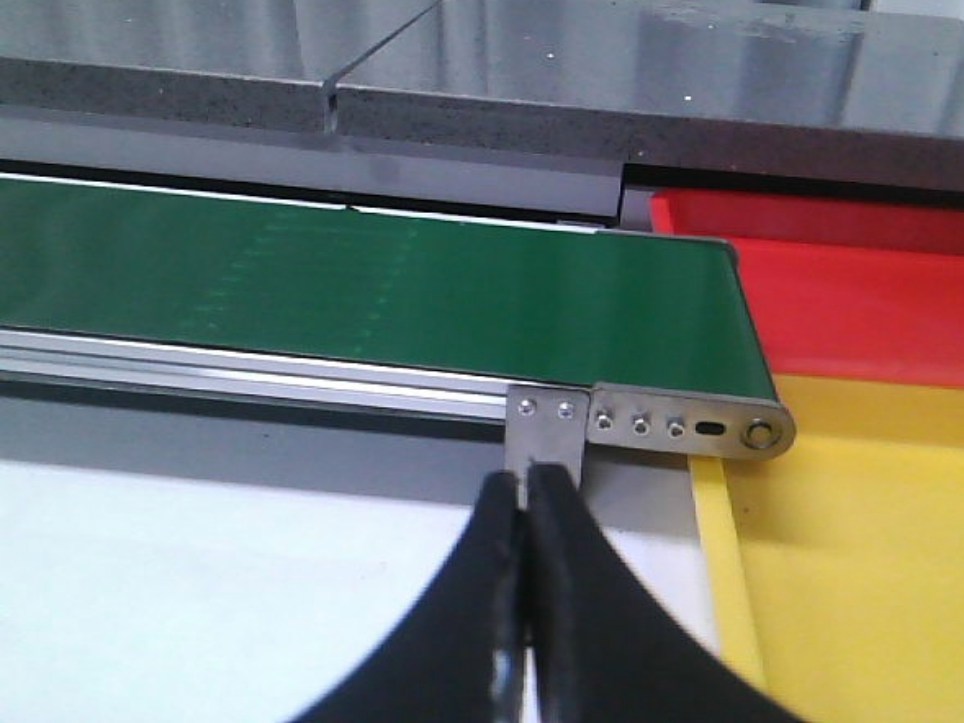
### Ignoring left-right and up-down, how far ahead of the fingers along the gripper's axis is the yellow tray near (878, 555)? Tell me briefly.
18.4 cm from the fingertips.

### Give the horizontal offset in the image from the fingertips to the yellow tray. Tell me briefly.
Maybe 14.5 cm right.

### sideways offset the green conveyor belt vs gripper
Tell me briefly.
Close to 18.2 cm left.

